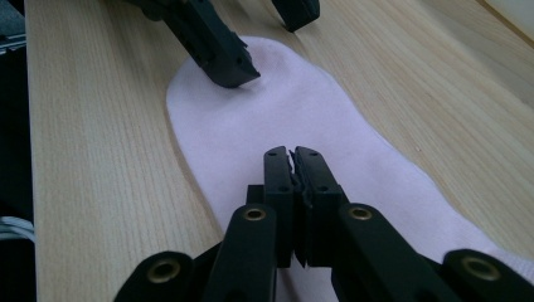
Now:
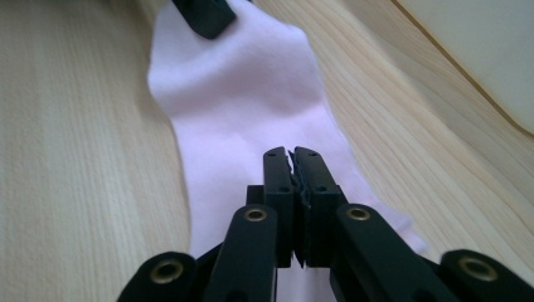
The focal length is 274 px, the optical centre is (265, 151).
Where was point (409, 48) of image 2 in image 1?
[468, 20]
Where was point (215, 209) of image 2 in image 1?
hidden
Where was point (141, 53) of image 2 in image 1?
hidden
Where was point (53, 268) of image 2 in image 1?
[94, 243]
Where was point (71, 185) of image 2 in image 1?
[110, 155]
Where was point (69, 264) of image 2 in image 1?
[112, 240]
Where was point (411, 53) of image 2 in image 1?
[470, 25]
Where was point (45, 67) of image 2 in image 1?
[80, 36]
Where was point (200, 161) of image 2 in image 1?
[252, 131]
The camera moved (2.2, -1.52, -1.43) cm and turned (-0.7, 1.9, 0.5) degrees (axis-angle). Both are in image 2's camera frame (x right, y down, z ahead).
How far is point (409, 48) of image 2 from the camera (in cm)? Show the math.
Match in image 1: (468, 20)
Lens distortion: small
With the camera's turn undone = (468, 20) rotated by (0.7, -1.9, -0.5) degrees = (454, 17)
Disparity in x = 454 − 409 = 45 px
Pixels from centre = 454 − 265 = 189 px
Depth = (focal length × move right − pixels from centre × move ahead) ÷ disparity = (274 × 2.2 − 189 × (-1.43)) ÷ 45 = (602.8 − (-270.27)) ÷ 45 = 873.07 ÷ 45 = 19.4 cm
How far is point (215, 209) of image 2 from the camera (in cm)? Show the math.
Match in image 1: hidden, so can't triangulate
Estimated depth ≈ 11.4 cm
